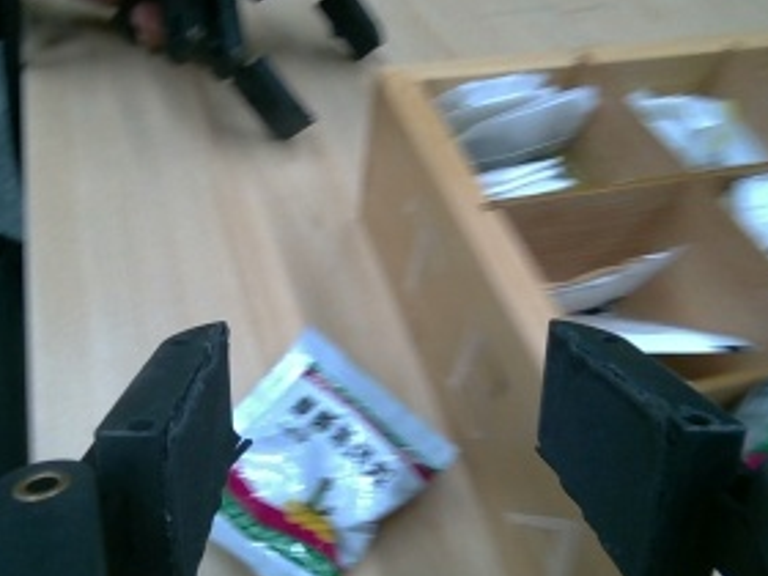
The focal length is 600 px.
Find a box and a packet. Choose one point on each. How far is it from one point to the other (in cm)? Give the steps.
Box: pixel (473, 250), depth: about 16.7 cm
Packet: pixel (344, 456), depth: about 18.7 cm
Offset in the image plane: about 7.2 cm
Depth offset = 18.7 - 16.7 = 2.0 cm
Distance = sqrt(offset in the image plane^2 + depth offset^2) = sqrt(7.2^2 + 2.0^2) = 7.5 cm
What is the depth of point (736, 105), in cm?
24.0
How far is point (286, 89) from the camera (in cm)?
28.4
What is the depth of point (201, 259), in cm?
25.6
